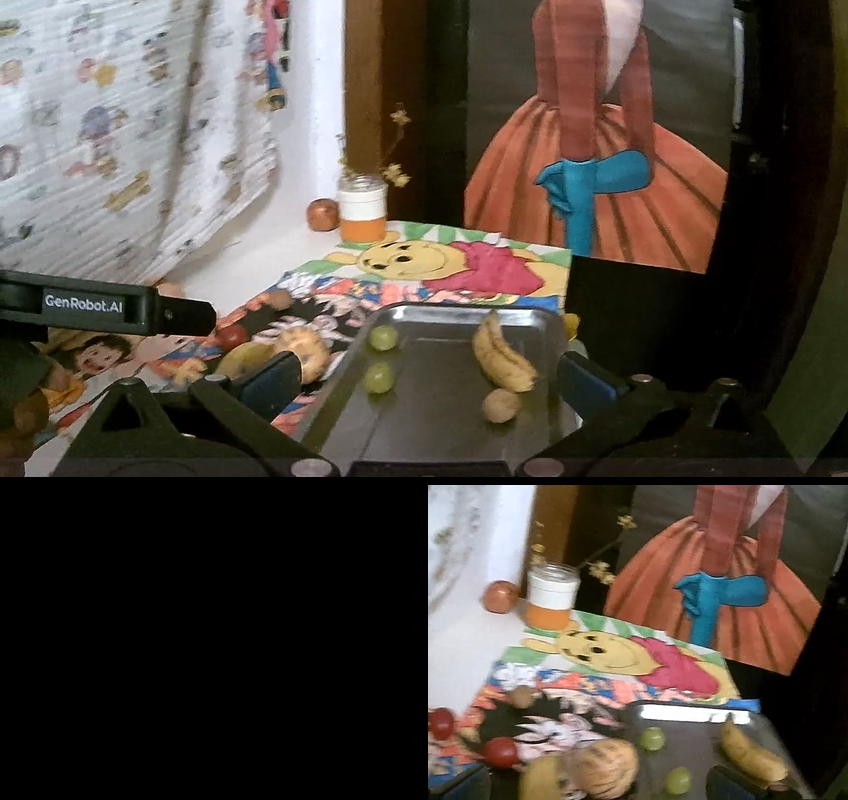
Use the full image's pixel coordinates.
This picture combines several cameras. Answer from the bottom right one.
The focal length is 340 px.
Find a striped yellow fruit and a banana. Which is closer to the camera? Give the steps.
Striped yellow fruit: pixel (606, 769), depth ≈ 27.3 cm
Banana: pixel (750, 757), depth ≈ 34.8 cm
Depths: 27.3 < 34.8
Closer to the camera: striped yellow fruit
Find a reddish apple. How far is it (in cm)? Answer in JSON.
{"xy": [501, 596], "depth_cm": 58.9}
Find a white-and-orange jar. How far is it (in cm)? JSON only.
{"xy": [551, 598], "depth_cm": 55.4}
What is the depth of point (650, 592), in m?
0.865
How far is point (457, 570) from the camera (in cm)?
45.7
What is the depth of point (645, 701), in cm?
42.8
